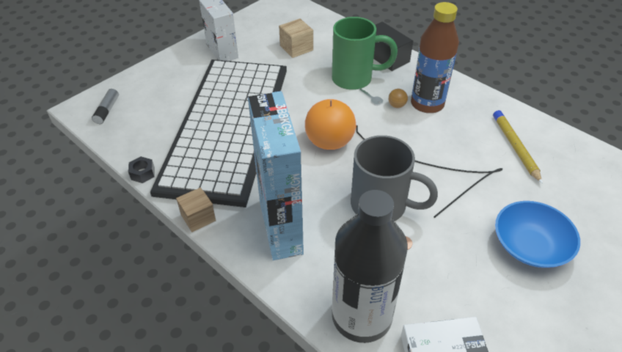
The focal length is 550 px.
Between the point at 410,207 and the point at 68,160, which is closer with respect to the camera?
the point at 410,207

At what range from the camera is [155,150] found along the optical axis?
2.604 ft

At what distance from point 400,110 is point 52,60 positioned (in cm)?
165.4

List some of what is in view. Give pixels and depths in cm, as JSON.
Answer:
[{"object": "mug", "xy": [356, 52], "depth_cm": 83.4}, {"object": "box", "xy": [219, 29], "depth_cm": 89.1}, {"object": "block", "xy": [196, 209], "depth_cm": 67.4}]

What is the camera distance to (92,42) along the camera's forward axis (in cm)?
211.4

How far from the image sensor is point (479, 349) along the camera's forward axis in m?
0.557

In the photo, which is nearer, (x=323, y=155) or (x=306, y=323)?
(x=306, y=323)

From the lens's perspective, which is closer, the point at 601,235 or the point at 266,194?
the point at 266,194

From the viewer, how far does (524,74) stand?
1.962m

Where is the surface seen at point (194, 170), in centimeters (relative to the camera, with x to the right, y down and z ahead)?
(-15.8, -0.7, 74.3)

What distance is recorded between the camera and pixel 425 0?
2.316 m

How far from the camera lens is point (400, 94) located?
0.833 meters

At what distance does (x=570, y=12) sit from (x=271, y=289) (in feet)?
6.928

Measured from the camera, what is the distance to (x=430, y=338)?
0.565 metres

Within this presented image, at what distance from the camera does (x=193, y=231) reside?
692 mm

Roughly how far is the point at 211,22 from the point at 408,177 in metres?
0.446

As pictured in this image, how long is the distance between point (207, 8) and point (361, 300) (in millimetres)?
580

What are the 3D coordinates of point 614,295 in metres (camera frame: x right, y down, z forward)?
(0.349, 0.137, 0.628)
